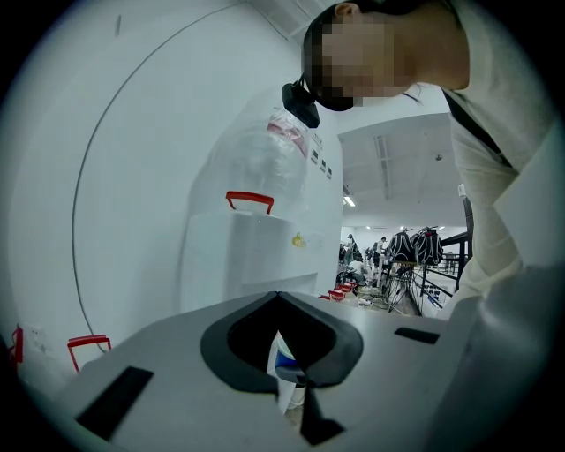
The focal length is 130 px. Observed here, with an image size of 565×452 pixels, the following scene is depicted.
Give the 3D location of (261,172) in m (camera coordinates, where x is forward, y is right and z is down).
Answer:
(0.294, -0.046, -0.123)

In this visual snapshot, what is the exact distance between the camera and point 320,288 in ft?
3.49

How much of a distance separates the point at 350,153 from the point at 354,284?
148.62 inches

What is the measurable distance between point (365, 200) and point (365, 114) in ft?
19.25

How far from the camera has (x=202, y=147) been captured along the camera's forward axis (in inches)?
14.44

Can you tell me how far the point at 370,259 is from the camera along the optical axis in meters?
4.82

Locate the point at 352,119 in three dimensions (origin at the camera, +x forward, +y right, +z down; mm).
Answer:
(1318, 908, -1360)

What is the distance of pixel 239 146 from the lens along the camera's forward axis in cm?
29.7

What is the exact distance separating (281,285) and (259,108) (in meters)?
0.45

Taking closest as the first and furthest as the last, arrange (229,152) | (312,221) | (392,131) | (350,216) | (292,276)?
(292,276)
(229,152)
(312,221)
(392,131)
(350,216)

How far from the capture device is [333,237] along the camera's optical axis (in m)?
1.22

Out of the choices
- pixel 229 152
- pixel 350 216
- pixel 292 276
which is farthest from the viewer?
pixel 350 216

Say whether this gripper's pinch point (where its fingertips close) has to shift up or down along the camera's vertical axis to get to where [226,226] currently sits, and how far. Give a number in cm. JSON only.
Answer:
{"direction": "up", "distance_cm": 5.2}

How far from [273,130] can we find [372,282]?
4519 millimetres

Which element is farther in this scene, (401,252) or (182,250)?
(401,252)

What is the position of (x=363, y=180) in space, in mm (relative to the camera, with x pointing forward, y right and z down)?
(4585, 3183, -1762)

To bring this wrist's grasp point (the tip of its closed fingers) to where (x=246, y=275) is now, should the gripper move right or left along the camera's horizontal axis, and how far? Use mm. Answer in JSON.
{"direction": "left", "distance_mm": 58}

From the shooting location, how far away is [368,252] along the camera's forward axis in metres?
4.95

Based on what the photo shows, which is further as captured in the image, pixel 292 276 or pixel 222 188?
pixel 222 188

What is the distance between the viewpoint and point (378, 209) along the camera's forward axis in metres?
6.07

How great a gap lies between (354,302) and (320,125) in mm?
1557

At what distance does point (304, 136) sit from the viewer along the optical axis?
13.86 inches

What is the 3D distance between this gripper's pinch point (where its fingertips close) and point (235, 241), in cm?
9.7

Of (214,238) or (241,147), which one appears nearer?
(214,238)

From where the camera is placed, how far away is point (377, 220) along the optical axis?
5.41 m

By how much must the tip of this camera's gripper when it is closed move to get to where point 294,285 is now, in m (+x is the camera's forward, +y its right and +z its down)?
(0.164, 0.020, 0.077)

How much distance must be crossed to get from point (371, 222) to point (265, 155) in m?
6.75
